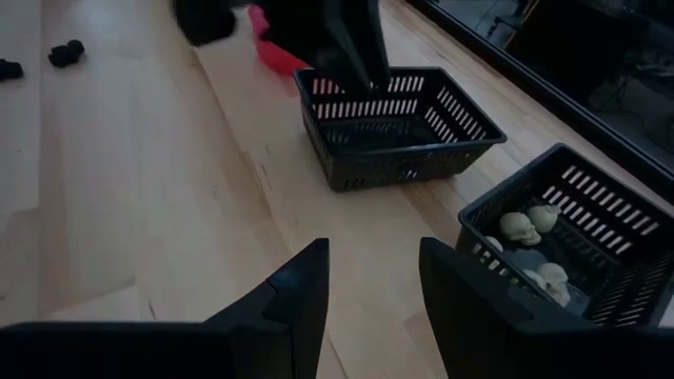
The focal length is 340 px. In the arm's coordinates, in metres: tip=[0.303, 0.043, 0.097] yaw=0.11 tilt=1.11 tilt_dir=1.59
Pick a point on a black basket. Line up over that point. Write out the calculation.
Black basket: at (403, 135)
Spot straight below the gripper: (325, 358)
Gap right in the image ≈ 0.071 m
Gap up in the image ≈ 0.208 m
Image right, in the arm's axes = (cos(yaw), sin(yaw)) = (cos(0.11), sin(0.11)) = (0.994, 0.110)
Image up, in the arm's axes = (-sin(yaw), cos(yaw)) = (-0.110, 0.994)
Move = gap right × image right + gap up × image up = 0.071 × (0.994, 0.110) + 0.208 × (-0.110, 0.994) = (0.048, 0.215) m
Goal = tip + move = (0.303, 0.043) + (0.048, 0.215) = (0.351, 0.258) m
Length of the move = √(0.048² + 0.215²) = 0.220 m
Lined up to begin with (within 0.02 m)? 0.220 ≥ 0.02, so no
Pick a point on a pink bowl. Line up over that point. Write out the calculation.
Pink bowl: at (277, 58)
Spot straight below the gripper: (325, 358)
Gap right in the image ≈ -0.063 m
Gap up in the image ≈ 0.293 m
Image right, in the arm's axes = (cos(yaw), sin(yaw)) = (cos(0.11), sin(0.11)) = (0.994, 0.110)
Image up, in the arm's axes = (-sin(yaw), cos(yaw)) = (-0.110, 0.994)
Move = gap right × image right + gap up × image up = -0.063 × (0.994, 0.110) + 0.293 × (-0.110, 0.994) = (-0.095, 0.284) m
Goal = tip + move = (0.303, 0.043) + (-0.095, 0.284) = (0.208, 0.327) m
Length of the move = √((-0.095)² + 0.284²) = 0.299 m
Lined up to begin with (within 0.02 m)? 0.299 ≥ 0.02, so no
